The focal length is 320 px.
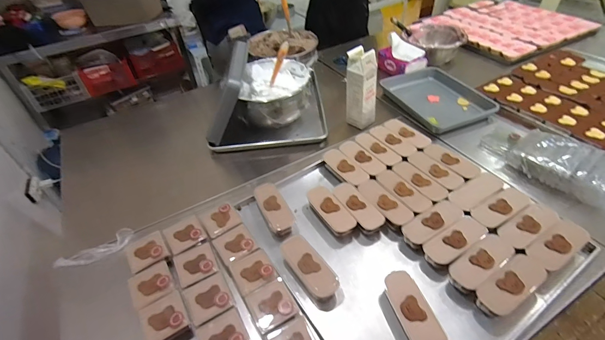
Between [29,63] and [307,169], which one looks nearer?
[307,169]

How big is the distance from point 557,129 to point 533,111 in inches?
3.51

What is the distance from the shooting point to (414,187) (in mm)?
818

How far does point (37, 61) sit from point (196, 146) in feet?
4.564

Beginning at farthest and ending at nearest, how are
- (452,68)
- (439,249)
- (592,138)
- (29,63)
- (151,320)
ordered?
(29,63) > (452,68) > (592,138) > (439,249) > (151,320)

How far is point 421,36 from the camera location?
53.52 inches

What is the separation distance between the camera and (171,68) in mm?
2049

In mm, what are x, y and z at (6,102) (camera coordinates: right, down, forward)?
(-1491, -342, 1608)

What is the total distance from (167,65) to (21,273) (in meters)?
1.350

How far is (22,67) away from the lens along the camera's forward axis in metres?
1.767

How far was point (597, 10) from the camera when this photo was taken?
1.511 meters

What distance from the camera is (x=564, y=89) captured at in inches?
41.79

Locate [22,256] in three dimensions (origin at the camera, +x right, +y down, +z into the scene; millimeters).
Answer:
(-1104, 340, 1257)

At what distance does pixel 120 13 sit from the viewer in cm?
184.5

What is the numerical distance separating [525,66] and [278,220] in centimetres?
106.3

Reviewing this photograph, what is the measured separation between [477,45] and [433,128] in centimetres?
59.6

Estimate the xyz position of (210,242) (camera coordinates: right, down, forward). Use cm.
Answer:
(-21.6, 16.9, 74.7)

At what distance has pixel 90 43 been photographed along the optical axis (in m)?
1.797

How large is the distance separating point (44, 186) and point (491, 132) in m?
1.885

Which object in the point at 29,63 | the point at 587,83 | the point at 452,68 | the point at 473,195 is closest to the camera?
the point at 473,195

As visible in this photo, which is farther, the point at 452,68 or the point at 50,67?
the point at 50,67

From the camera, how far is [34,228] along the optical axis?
1372 mm

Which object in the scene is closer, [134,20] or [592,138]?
[592,138]
